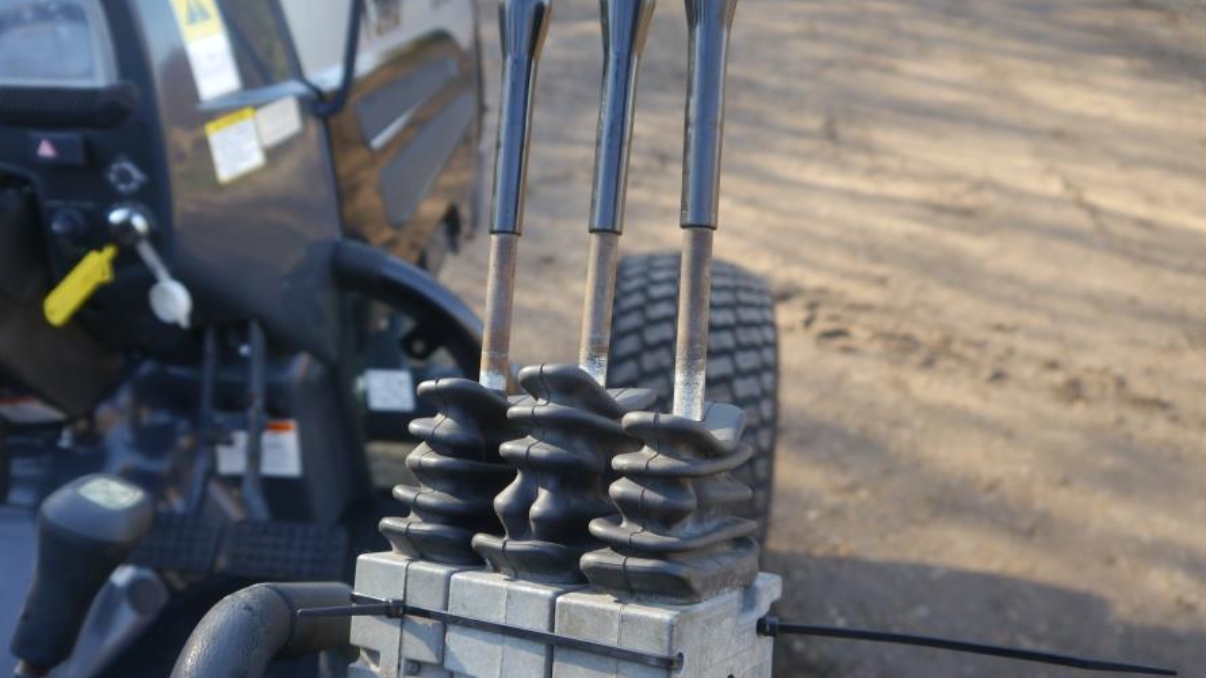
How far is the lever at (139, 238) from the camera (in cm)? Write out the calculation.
Edge pixels: (118, 206), (186, 329)
Real size ≈ 11.5 cm
Size in the image = √((186 - 118)² + (329 - 206)²) = 141 px
Focal length ≈ 1120 px
Distance from the camera = focal length · real size / size in the image = 1120 · 11.5 / 141 = 91.3 cm
